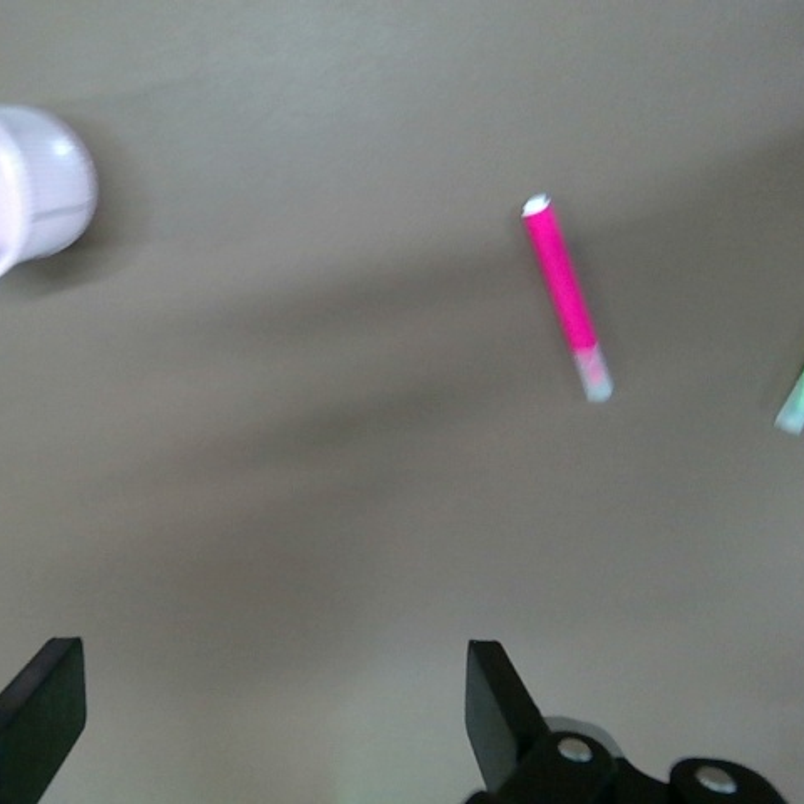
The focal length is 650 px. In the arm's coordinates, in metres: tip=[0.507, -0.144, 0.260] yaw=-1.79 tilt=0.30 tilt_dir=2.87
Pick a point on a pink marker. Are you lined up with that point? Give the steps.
Pink marker: at (538, 213)
Going straight down, the gripper lands at: (306, 349)
Gap right in the image ≈ 0.135 m
Gap up in the image ≈ 0.080 m
Image right, in the arm's axes = (cos(yaw), sin(yaw)) = (cos(-1.79), sin(-1.79)) = (-0.217, -0.976)
Image up, in the arm's axes = (-sin(yaw), cos(yaw)) = (0.976, -0.217)
Move = gap right · image right + gap up · image up = 0.135 · (-0.217, -0.976) + 0.080 · (0.976, -0.217) = (0.049, -0.149) m
New position = tip + move = (0.507, -0.144) + (0.049, -0.149) = (0.556, -0.293) m
Length of the move = √(0.049² + (-0.149)²) = 0.157 m
Lined up (within 0.02 m)? 0.157 ≥ 0.02, so no
